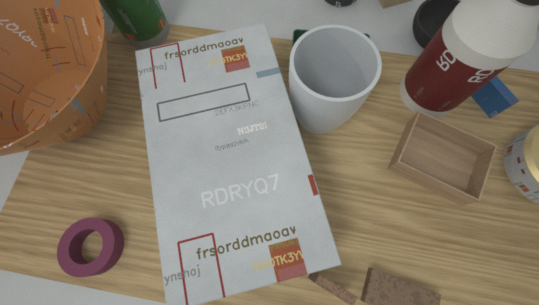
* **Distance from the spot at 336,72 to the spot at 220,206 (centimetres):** 18.3
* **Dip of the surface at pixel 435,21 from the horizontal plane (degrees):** 0
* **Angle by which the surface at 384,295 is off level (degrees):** 0
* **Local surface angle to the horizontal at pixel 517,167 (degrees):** 90
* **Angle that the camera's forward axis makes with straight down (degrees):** 19
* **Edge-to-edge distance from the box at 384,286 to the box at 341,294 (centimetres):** 1.8
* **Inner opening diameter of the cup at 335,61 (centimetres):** 6.9
